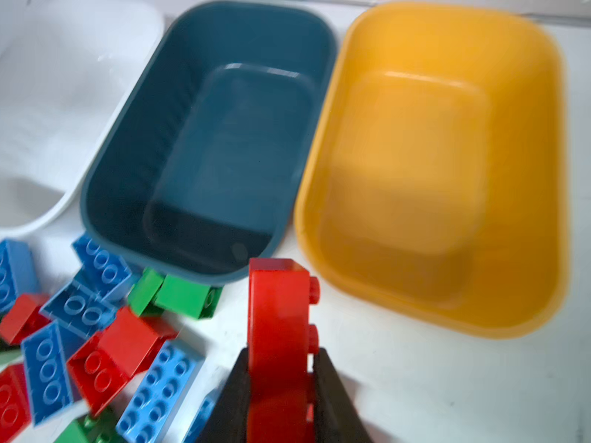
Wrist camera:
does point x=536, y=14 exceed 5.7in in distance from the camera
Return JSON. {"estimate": true}
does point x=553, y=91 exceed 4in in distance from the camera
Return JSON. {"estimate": true}
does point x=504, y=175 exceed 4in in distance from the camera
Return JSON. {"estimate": true}
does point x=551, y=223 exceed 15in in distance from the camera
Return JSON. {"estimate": false}
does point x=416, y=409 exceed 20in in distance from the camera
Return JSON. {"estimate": false}
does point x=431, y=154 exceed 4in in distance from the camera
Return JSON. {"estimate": true}
